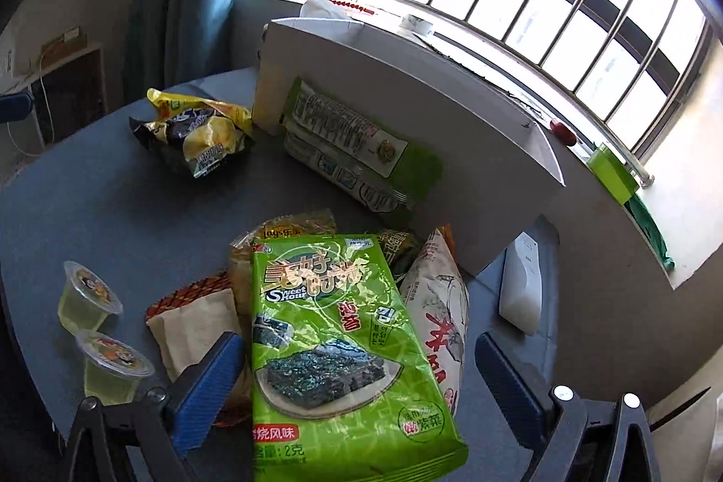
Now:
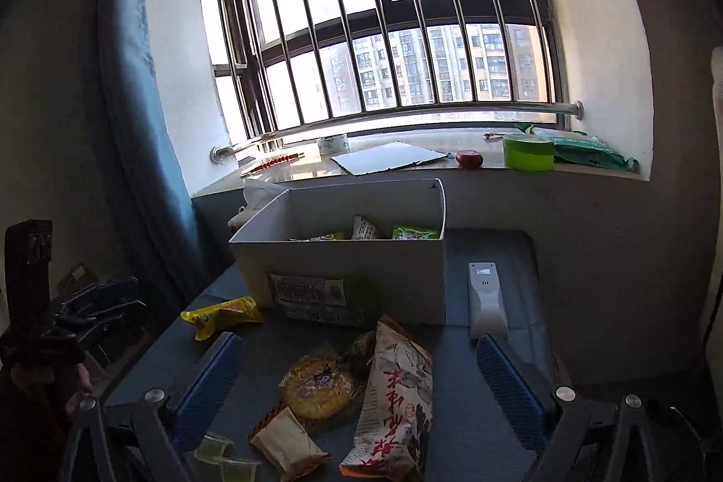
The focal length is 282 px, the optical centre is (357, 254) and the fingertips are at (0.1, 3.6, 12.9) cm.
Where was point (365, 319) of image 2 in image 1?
[395, 210]
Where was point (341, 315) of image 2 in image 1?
[368, 186]
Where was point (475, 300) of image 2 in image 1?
[517, 270]
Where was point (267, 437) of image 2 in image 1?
[176, 326]
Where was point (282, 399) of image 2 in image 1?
[226, 270]
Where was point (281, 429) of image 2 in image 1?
[204, 320]
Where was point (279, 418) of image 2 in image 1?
[209, 300]
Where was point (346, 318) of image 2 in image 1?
[370, 194]
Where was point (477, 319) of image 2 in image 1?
[519, 294]
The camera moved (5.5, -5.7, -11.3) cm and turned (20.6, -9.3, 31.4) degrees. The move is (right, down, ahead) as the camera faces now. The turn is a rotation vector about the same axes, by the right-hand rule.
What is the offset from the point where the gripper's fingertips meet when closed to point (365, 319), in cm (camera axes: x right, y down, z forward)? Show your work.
Same point in image 1: (395, 210)
Lens distortion: small
Without the rotation = (395, 210) rotated by (-20.6, 9.3, -31.4) degrees = (439, 281)
Parallax in x = 439 - 365 = 74 px
Pixels from centre = 439 - 357 = 82 px
Depth = (focal length * move right - pixels from centre * move ahead) / parallax = (282 * 5.5 - 82 * (-11.3)) / 74 = (1551 - (-926.6)) / 74 = 2477.6 / 74 = 33.5 cm
Right of the camera = (x - centre x) * depth / focal length = (365 - 357) * 33.5 / 282 = 1.0 cm
Down from the camera = (y - centre y) * depth / focal length = (319 - 254) * 33.5 / 282 = 7.7 cm
Offset = (right, down, depth) - fingertips = (1.0, 7.7, 33.5) - (0.1, 3.6, 12.9) = (0.9, 4.1, 20.6) cm
Between the fingers? no
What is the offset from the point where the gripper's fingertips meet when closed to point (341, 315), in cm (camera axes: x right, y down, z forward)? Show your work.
Same point in image 1: (368, 186)
Lens distortion: small
Without the rotation = (368, 186) rotated by (-20.6, 9.3, -31.4) degrees = (402, 276)
Parallax in x = 402 - 341 = 61 px
Pixels from centre = 402 - 357 = 45 px
Depth = (focal length * move right - pixels from centre * move ahead) / parallax = (282 * 5.5 - 45 * (-11.3)) / 61 = (1551 - (-508.5)) / 61 = 2059.5 / 61 = 33.8 cm
Right of the camera = (x - centre x) * depth / focal length = (341 - 357) * 33.8 / 282 = -1.9 cm
Down from the camera = (y - centre y) * depth / focal length = (315 - 254) * 33.8 / 282 = 7.3 cm
Offset = (right, down, depth) - fingertips = (-1.9, 7.3, 33.8) - (0.1, 3.6, 12.9) = (-2.0, 3.7, 20.9) cm
Between the fingers? no
